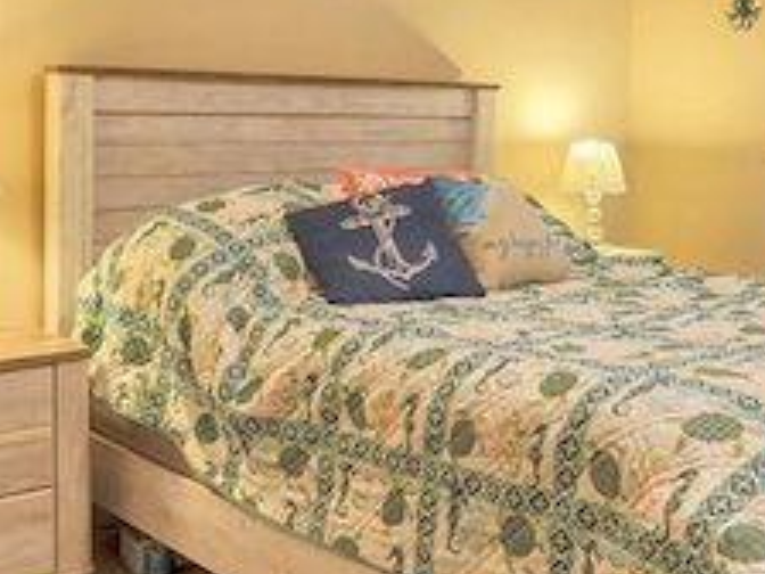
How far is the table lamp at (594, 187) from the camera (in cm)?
444.1
